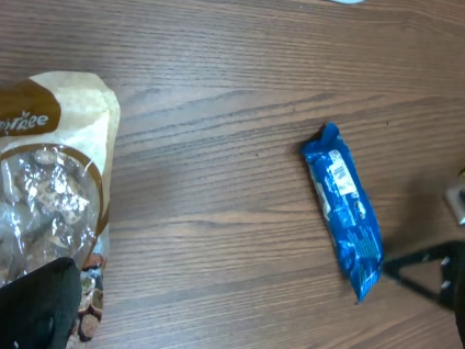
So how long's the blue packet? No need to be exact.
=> Around 17 cm.
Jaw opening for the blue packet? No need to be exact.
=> Around 5 cm.
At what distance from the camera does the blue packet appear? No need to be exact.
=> Around 37 cm.
